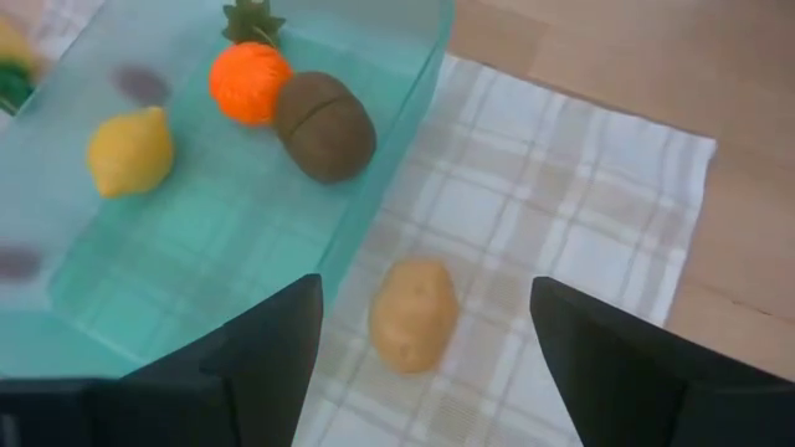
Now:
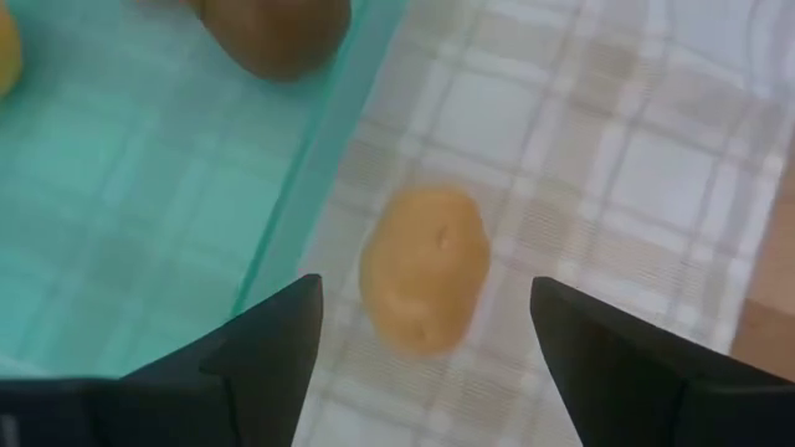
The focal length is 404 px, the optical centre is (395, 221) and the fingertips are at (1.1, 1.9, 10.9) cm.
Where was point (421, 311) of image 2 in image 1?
[406, 339]
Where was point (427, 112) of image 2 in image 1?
[425, 207]
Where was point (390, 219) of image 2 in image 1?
[390, 276]
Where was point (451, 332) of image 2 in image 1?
[427, 357]
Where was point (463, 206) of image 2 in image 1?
[439, 272]
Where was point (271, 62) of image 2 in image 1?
[324, 171]
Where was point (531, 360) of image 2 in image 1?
[489, 389]
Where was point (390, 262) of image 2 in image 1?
[388, 304]
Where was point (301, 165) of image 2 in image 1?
[338, 236]
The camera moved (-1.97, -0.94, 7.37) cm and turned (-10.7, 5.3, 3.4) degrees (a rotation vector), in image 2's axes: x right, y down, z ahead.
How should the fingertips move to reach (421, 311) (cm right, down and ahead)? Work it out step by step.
In image 1: (406, 339)
Lens distortion: small
Without the rotation = (406, 339) rotated by (10.7, -5.3, -3.4) degrees = (373, 261)
Shift in y = 261 − 311 = -50 px
Pixels from centre = 261 − 221 = 40 px
Depth = (focal length × move down − pixels from centre × move ahead) ÷ shift = (404 × (-0.94) − 40 × 7.37) ÷ (-50) = (-379.76 − 294.8) ÷ (-50) = -674.56 ÷ (-50) = 13.5 cm
Right of the camera = (x − centre x) × depth ÷ focal length = (421 − 395) × 13.5 ÷ 404 = 0.9 cm
Down from the camera = (y − centre y) × depth ÷ focal length = (311 − 221) × 13.5 ÷ 404 = 3.0 cm
Offset = (right, down, depth) − fingertips = (0.9, 3.0, 13.5) − (1.1, 1.9, 10.9) = (-0.2, 1.1, 2.6) cm
Is that point where the fingertips would close? no
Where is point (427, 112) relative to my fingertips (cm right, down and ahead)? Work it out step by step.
In image 1: (425, 207)
Lens distortion: small
Without the rotation = (425, 207) rotated by (10.7, -5.3, -3.4) degrees = (385, 130)
Shift in x = 385 − 427 = -42 px
Pixels from centre = 385 − 395 = -10 px
Depth = (focal length × move right − pixels from centre × move ahead) ÷ shift = (404 × (-1.97) − (-10) × 7.37) ÷ (-42) = (-795.88 − (-73.7)) ÷ (-42) = -722.18 ÷ (-42) = 17.2 cm
Right of the camera = (x − centre x) × depth ÷ focal length = (427 − 395) × 17.2 ÷ 404 = 1.4 cm
Down from the camera = (y − centre y) × depth ÷ focal length = (112 − 221) × 17.2 ÷ 404 = -4.6 cm
Offset = (right, down, depth) − fingertips = (1.4, -4.6, 17.2) − (1.1, 1.9, 10.9) = (0.3, -6.5, 6.3) cm
Is that point where the fingertips would close? no
